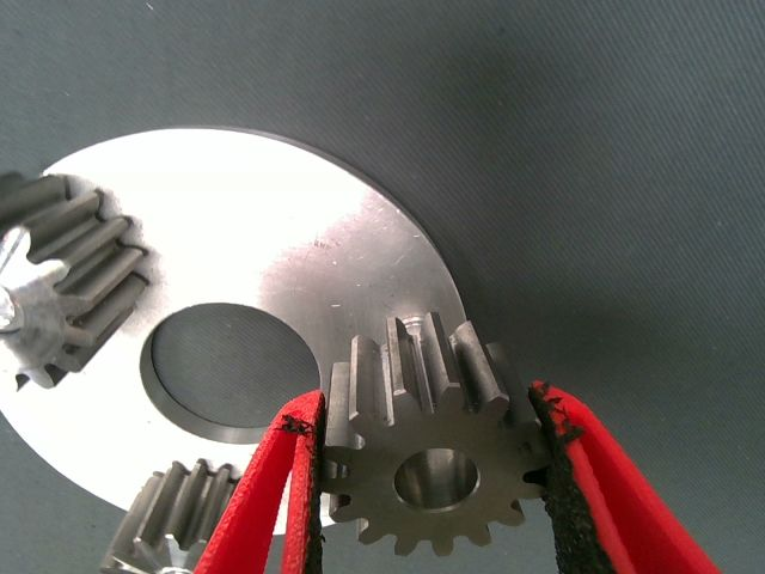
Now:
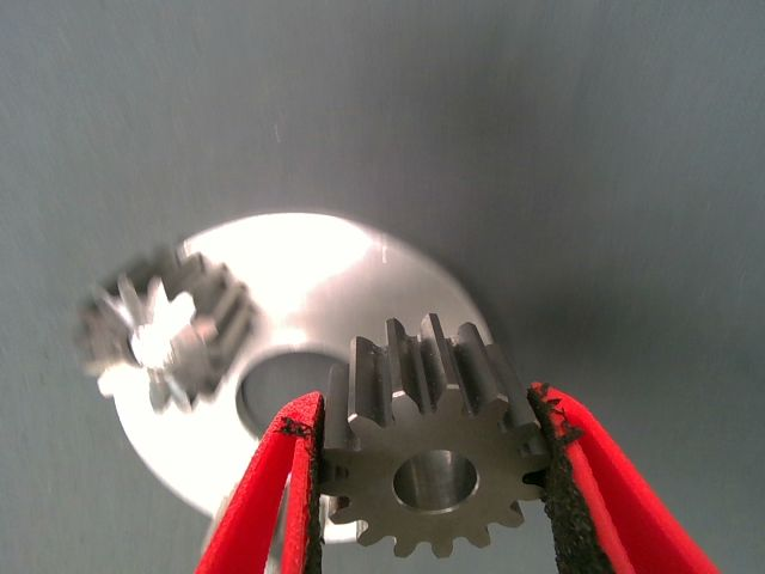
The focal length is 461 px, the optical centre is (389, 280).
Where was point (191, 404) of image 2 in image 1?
[53, 377]
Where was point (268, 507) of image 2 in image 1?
on the gripper
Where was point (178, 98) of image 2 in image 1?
out of view
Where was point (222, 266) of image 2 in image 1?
[98, 192]
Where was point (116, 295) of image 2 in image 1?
out of view
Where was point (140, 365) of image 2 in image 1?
out of view
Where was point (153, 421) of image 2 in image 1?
[45, 401]
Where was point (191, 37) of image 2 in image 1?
out of view
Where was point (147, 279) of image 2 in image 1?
out of view
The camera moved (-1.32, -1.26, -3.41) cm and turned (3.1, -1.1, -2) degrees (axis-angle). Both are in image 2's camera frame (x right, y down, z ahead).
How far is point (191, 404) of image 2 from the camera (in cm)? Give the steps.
Match in image 1: (53, 377)
Lens distortion: small
With the camera's turn undone = (53, 377) rotated by (-3.1, 1.1, 2) degrees = (59, 390)
Shift in x = 59 − 191 = -132 px
Pixels from centre = 59 − 389 = -330 px
Depth = (focal length × move right − pixels from centre × move ahead) / shift = (461 × (-1.32) − (-330) × (-3.41)) / (-132) = (-608.52 − 1125.3) / (-132) = -1733.82 / (-132) = 13.1 cm
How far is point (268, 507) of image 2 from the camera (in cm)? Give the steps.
Match in image 1: it moves with the camera, so can't triangulate
Depth ≈ 6.8 cm
